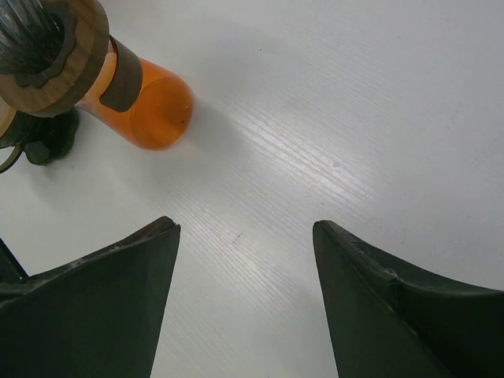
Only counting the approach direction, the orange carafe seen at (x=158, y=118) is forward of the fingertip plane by 16.0 cm.
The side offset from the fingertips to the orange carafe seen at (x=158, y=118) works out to 8.6 cm left.
